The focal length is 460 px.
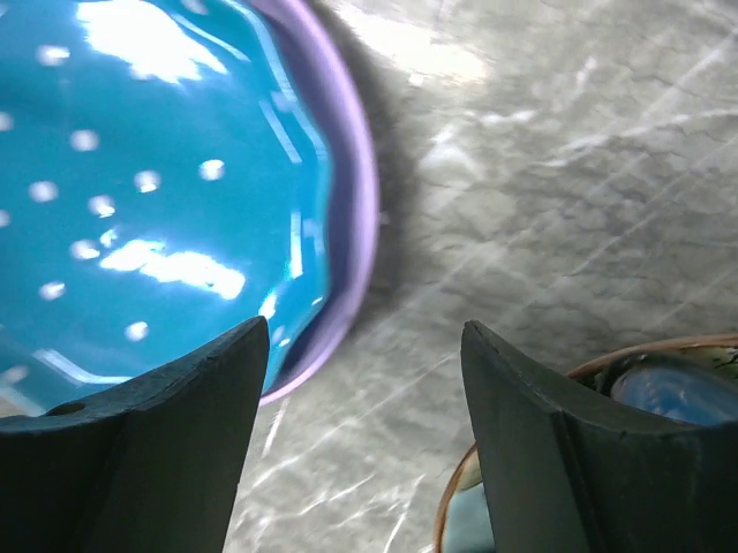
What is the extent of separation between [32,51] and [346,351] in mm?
175

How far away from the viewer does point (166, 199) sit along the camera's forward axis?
0.185 meters

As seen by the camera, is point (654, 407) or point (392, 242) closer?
point (654, 407)

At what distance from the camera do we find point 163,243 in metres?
0.191

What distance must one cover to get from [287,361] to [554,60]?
0.488 ft

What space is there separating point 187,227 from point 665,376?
0.571 ft

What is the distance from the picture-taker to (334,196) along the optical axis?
0.160 meters

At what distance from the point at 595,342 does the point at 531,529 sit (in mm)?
115

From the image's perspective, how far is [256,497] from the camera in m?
0.256

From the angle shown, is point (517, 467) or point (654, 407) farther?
point (654, 407)

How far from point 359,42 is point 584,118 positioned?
8.6 centimetres

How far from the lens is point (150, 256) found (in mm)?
194

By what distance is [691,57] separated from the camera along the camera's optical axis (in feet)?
0.470

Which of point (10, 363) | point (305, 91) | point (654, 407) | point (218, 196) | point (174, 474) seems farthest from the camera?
point (10, 363)

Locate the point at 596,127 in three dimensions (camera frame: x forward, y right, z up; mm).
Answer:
(156, 76, 51)

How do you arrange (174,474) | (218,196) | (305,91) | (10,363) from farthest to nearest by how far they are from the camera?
(10,363) > (218,196) > (305,91) > (174,474)

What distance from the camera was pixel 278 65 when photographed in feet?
0.496

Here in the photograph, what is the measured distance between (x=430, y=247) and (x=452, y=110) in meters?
0.053

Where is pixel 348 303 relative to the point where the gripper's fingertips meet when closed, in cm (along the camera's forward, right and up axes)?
(2.2, -0.6, 0.7)

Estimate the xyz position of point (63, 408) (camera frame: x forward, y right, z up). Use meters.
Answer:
(0.077, -0.054, -0.023)

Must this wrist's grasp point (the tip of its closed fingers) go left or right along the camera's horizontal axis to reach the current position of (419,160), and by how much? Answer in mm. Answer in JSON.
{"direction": "right", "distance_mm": 21}

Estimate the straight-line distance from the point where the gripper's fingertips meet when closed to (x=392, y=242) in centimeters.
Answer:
5.2

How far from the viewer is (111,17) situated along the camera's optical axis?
0.168m

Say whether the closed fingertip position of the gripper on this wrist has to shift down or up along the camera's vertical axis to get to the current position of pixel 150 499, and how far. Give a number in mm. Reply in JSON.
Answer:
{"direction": "down", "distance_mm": 19}

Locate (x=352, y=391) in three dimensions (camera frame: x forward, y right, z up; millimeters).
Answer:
(216, -12, -56)

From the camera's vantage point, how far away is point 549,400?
0.268 feet

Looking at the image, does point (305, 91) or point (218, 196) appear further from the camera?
point (218, 196)
